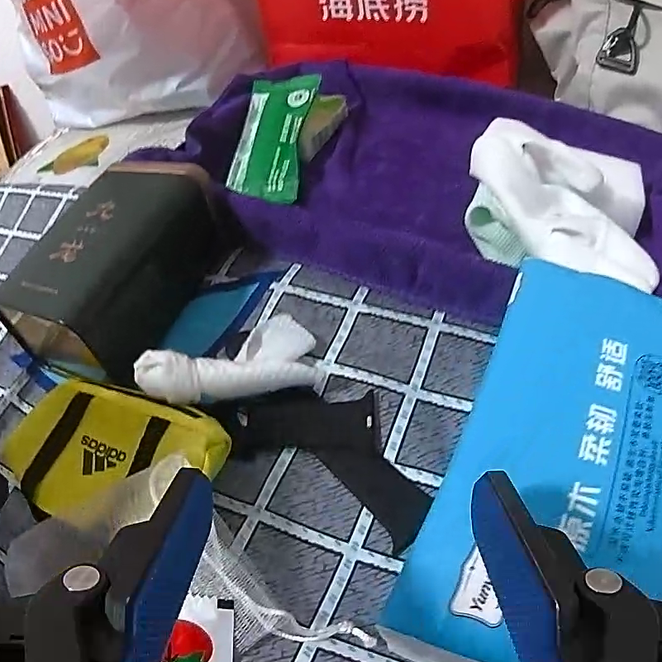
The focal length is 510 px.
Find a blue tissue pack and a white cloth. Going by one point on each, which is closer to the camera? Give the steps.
Blue tissue pack: pixel (590, 407), depth ≈ 15.1 cm
White cloth: pixel (269, 365), depth ≈ 22.1 cm
Depths: 15.1 < 22.1
Closer to the camera: blue tissue pack
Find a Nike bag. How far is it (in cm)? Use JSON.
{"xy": [645, 34], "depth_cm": 27.4}
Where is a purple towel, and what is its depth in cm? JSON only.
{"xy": [383, 197], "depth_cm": 31.3}
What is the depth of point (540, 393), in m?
0.158
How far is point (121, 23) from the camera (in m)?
0.340
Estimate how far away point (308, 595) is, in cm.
17.8
